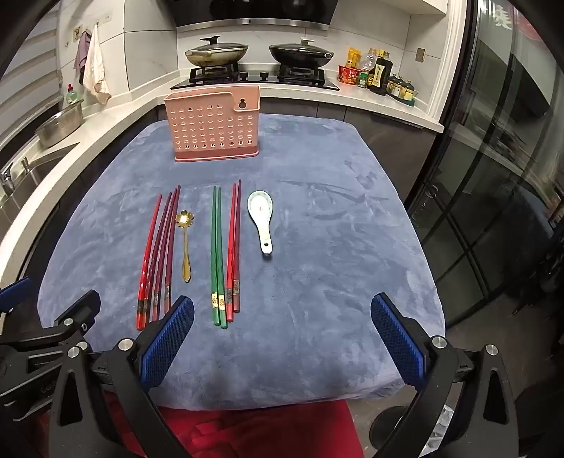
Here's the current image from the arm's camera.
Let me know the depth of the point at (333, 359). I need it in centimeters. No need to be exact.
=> 21 cm
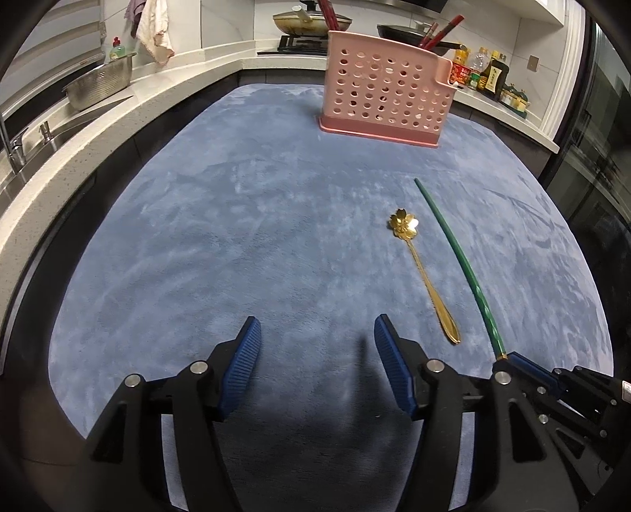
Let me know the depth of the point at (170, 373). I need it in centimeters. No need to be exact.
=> 12 cm
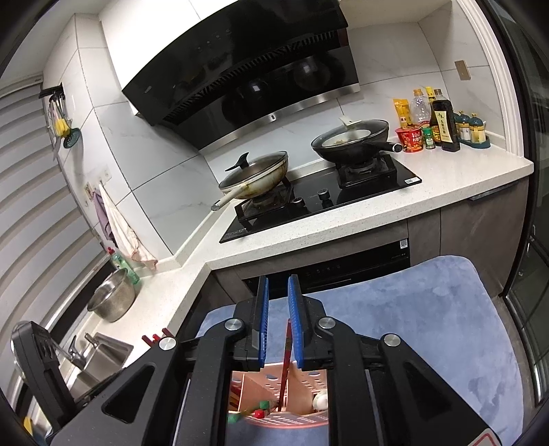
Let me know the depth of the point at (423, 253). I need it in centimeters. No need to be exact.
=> 58 cm
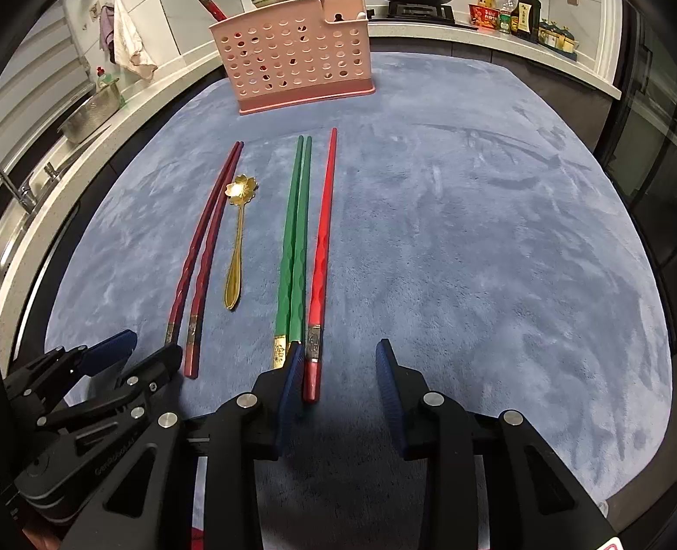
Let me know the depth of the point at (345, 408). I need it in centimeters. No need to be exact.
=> 12 cm
